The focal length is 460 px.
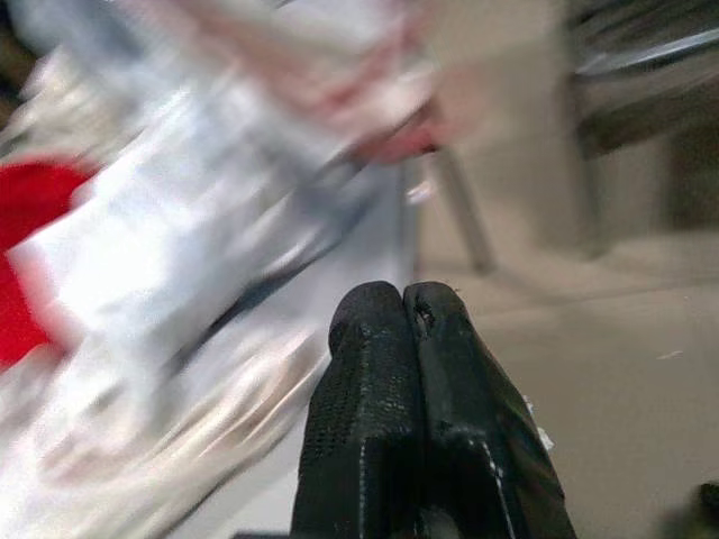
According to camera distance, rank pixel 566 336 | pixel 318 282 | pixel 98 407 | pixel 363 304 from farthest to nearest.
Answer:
pixel 566 336 → pixel 318 282 → pixel 98 407 → pixel 363 304

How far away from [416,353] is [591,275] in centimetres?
98.7

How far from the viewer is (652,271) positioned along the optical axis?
89.1cm

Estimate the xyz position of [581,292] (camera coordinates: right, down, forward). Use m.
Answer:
(0.454, 0.039, 0.930)

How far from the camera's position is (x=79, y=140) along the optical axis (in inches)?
18.50

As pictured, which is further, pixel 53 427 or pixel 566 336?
pixel 566 336

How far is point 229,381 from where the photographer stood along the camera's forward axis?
0.711ft

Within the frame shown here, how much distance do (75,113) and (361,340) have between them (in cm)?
53.3

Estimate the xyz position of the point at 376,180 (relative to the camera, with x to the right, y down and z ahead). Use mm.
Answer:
(12, -67, 327)

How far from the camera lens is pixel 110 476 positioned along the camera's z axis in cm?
20.9

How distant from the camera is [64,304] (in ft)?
0.84

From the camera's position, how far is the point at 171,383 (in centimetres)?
22.4

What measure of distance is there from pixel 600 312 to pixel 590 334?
0.05m

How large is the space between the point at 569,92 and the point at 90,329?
83.6 cm

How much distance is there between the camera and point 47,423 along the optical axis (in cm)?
22.9

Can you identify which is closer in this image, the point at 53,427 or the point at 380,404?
the point at 380,404

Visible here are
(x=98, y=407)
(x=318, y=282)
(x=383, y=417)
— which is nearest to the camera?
(x=383, y=417)

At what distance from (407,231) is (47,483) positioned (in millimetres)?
234

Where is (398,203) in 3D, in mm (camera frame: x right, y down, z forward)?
(26, -47, 309)

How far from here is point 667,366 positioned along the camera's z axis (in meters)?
0.81

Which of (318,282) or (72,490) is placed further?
(318,282)

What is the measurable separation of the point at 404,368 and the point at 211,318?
0.698ft

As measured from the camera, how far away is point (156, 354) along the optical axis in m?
0.23
